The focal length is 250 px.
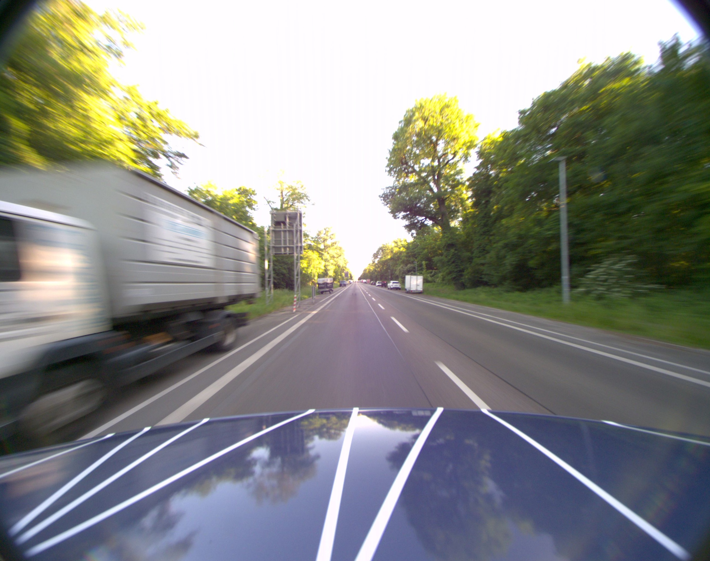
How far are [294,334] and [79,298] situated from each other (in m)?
5.69

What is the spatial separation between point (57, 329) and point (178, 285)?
6.05ft

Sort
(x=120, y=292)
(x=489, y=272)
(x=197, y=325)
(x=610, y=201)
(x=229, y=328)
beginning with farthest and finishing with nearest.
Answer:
1. (x=489, y=272)
2. (x=610, y=201)
3. (x=229, y=328)
4. (x=197, y=325)
5. (x=120, y=292)

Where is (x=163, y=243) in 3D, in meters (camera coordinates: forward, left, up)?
(4.01, 3.09, 0.63)

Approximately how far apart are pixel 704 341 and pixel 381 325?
8.17 metres

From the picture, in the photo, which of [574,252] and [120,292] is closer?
[120,292]

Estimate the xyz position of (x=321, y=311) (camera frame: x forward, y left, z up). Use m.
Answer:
(14.16, 2.00, -1.59)

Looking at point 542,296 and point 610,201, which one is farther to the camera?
point 542,296

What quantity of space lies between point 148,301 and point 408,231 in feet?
108

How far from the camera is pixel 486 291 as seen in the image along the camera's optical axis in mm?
24563

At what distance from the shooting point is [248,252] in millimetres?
7260

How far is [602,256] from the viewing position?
49.3 feet

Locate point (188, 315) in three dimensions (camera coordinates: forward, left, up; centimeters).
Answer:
(530, 357, -69)

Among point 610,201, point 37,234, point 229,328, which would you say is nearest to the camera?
point 37,234

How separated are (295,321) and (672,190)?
17.9 m

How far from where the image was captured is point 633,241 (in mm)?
12784

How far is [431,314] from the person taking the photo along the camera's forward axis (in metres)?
12.1

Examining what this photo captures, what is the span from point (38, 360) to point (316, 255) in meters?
49.3

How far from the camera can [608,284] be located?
1330 centimetres

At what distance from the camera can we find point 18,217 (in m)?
3.26

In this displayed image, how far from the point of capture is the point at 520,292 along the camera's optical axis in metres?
22.0

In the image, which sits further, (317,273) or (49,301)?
(317,273)

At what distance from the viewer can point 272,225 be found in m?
16.6
